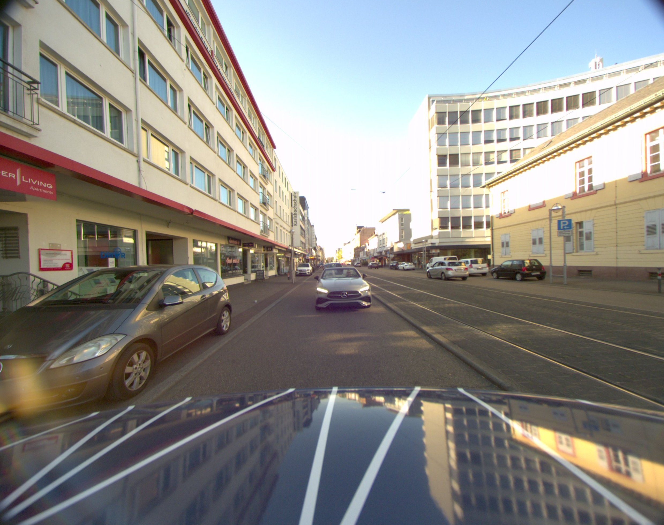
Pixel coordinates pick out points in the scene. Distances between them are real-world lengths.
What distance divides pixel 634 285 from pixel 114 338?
65.5ft

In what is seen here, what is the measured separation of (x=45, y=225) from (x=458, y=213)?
4118 centimetres

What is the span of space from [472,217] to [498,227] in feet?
48.7

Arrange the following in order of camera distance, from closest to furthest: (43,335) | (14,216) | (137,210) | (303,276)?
1. (43,335)
2. (14,216)
3. (137,210)
4. (303,276)

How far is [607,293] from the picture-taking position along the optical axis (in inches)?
416

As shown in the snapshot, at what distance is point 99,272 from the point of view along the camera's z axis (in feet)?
24.6

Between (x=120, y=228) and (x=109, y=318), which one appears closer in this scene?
(x=109, y=318)

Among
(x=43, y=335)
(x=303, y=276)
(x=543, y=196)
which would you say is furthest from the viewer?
(x=303, y=276)

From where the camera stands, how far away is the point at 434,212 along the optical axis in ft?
126

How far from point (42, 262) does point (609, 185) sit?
81.3ft

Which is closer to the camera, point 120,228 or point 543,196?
point 120,228

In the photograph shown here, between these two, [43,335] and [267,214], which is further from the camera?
[267,214]

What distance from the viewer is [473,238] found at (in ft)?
121

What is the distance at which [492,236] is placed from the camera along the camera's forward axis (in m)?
24.5

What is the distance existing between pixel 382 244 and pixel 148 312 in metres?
74.4

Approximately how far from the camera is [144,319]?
10.7ft

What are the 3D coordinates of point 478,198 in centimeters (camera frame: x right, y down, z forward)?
(2227, -964, 3681)

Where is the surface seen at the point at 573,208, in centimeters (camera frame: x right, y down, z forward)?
(1630, -362, 1624)

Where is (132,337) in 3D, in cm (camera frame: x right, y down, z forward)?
(-245, 93, 304)

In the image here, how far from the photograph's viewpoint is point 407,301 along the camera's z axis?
9409 millimetres

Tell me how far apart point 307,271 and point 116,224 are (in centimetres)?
2284

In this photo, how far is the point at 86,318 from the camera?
10.0 feet

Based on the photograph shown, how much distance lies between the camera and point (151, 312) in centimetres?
339
